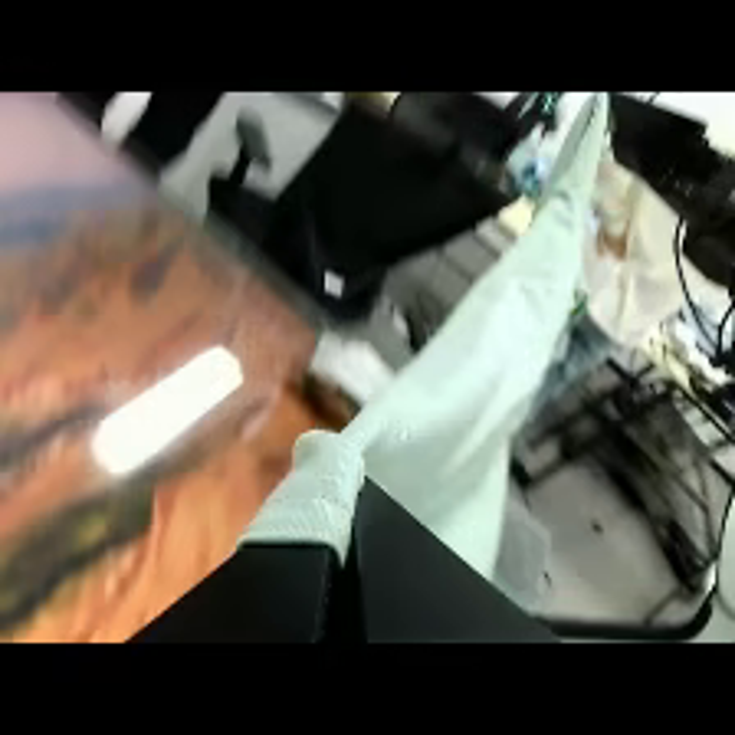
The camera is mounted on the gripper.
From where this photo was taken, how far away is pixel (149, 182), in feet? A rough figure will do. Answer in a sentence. Seen from the camera, pixel (149, 182) lies at a depth of 4 ft.
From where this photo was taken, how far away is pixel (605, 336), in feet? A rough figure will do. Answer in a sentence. Seen from the camera, pixel (605, 336) lies at a depth of 7 ft.
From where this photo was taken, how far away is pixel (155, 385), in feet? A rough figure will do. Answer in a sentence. Seen from the camera, pixel (155, 385) lies at a depth of 3 ft.
